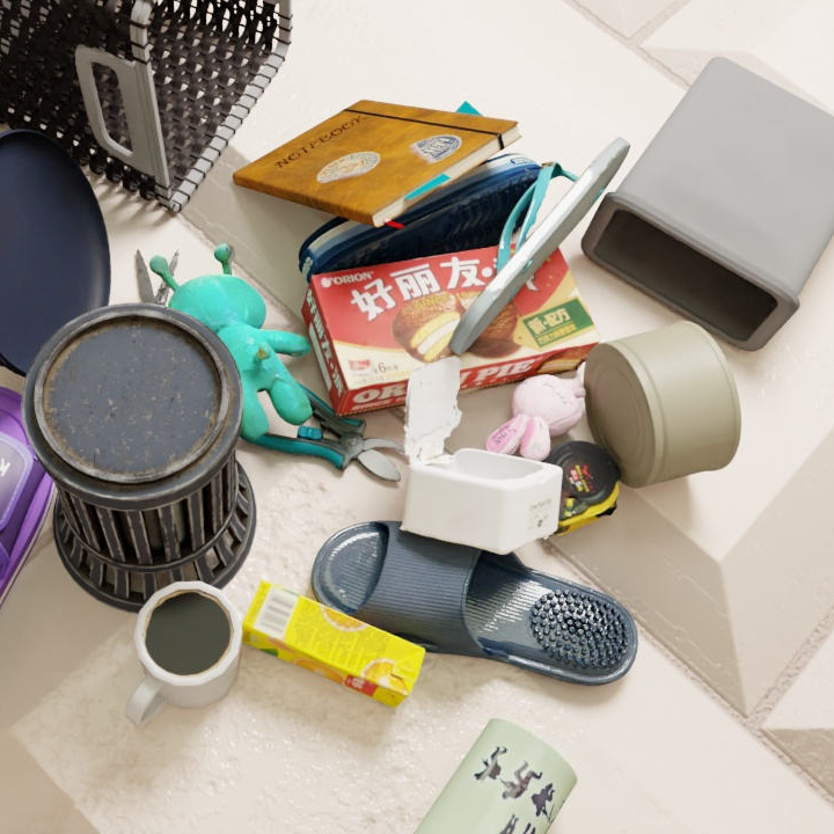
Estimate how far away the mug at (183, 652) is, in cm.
77.7
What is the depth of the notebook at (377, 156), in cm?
94.1
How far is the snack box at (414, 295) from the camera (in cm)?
92.5
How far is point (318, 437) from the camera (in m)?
0.896
